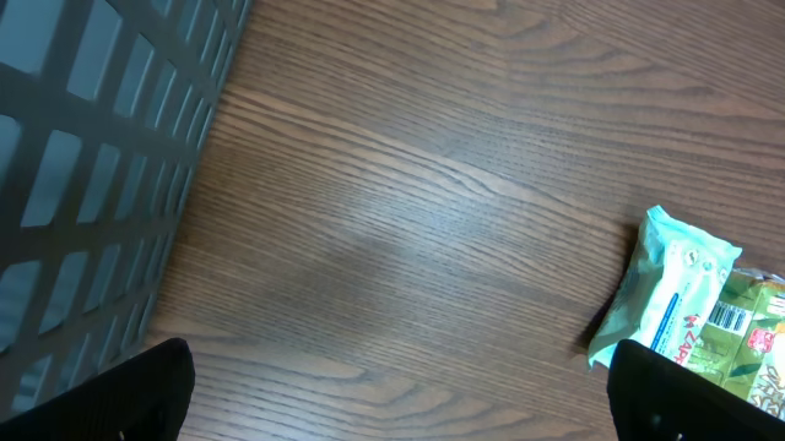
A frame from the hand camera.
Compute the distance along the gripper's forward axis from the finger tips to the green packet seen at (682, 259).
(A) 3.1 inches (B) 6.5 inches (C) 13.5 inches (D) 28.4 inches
B
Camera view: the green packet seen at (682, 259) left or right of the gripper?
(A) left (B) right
B
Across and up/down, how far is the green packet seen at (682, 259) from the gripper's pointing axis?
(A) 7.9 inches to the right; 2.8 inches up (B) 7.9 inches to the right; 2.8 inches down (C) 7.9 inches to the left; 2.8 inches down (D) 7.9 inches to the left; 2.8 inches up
B
